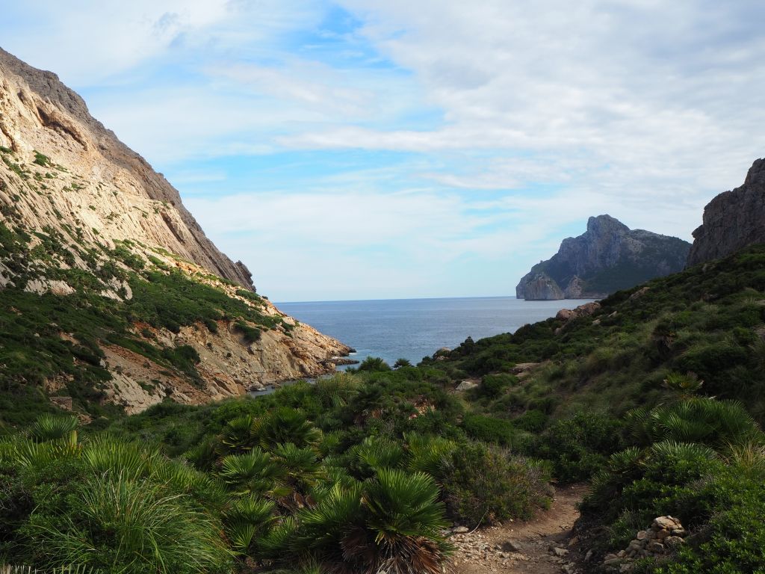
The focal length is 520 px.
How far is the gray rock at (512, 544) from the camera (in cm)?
786.5
